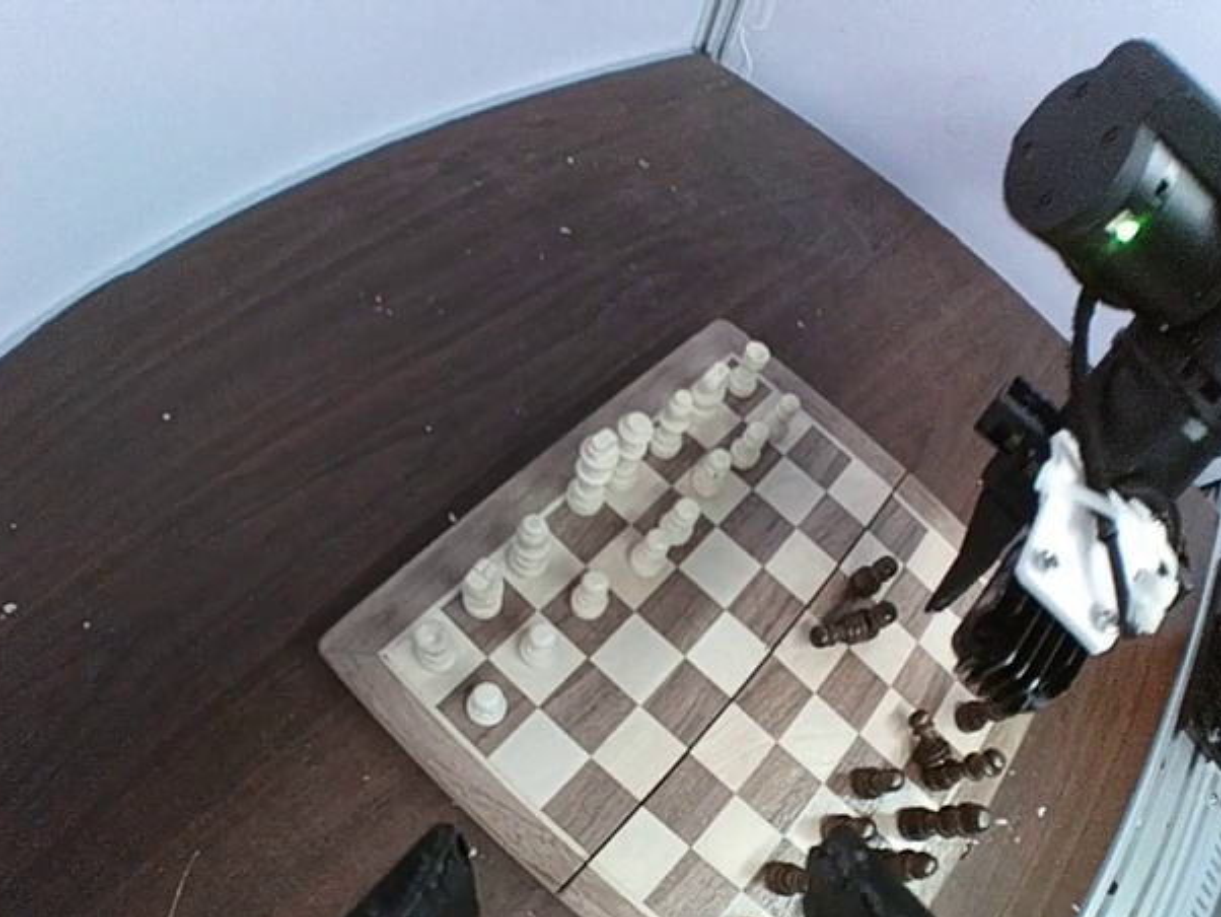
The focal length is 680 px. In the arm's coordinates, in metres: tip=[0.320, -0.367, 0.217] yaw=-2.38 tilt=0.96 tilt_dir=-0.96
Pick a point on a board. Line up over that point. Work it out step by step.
Board: at (686, 739)
Spot straight below the gripper: (545, 859)
Error right in the picture ~ 0.058 m
Error up in the picture ~ 0.052 m
Picture right, in the arm's axes = (cos(yaw), sin(yaw)) = (cos(-2.38), sin(-2.38)) = (-0.724, -0.690)
Picture up, in the arm's axes = (-sin(yaw), cos(yaw)) = (0.690, -0.724)
Move = error right * picture right + error up * picture up = 0.058 * (-0.724, -0.690) + 0.052 * (0.690, -0.724) = (-0.006, -0.078) m
Goal = tip + move = (0.320, -0.367) + (-0.006, -0.078) = (0.314, -0.445) m
Distance to move = sqrt((-0.006)**2 + (-0.078)**2) = 0.078 m
Lined up before moving (within 0.02 m)? 0.078 >= 0.02, so no
